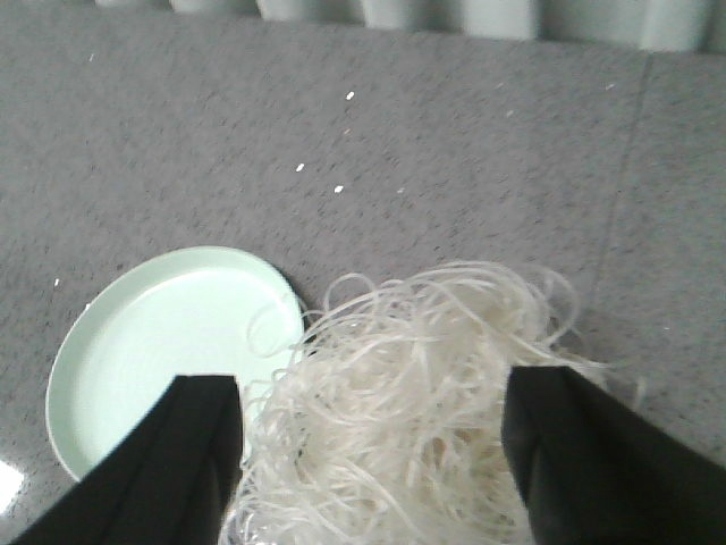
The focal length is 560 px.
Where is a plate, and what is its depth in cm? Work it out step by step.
Pixel: (160, 342)
Edges: (46, 393), (298, 302)
Apparent span = √((298 - 46)² + (393 - 302)²) = 268 px
Actual span ≈ 18.3 cm
Distance = focal length · actual span / apparent span = 560 · 18.3 / 268 = 38.2 cm
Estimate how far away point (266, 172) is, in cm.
49.5
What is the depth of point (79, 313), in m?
0.450
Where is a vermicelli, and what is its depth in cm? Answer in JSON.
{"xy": [397, 397], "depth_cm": 26.2}
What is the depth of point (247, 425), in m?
0.358
